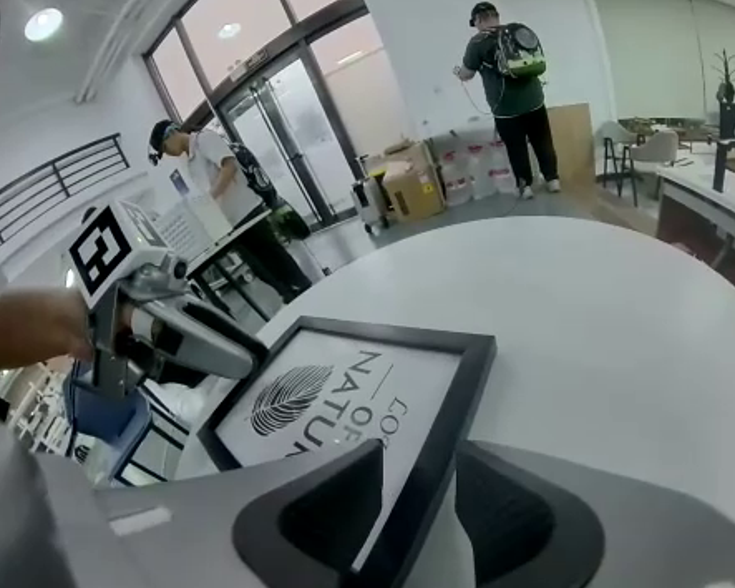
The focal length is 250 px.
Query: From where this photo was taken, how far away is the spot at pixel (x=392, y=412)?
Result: 13 cm
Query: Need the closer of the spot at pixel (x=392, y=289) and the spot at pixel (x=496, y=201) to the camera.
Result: the spot at pixel (x=392, y=289)
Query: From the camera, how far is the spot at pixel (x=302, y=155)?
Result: 340 cm
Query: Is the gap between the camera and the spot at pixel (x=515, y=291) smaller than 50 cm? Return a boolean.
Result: true
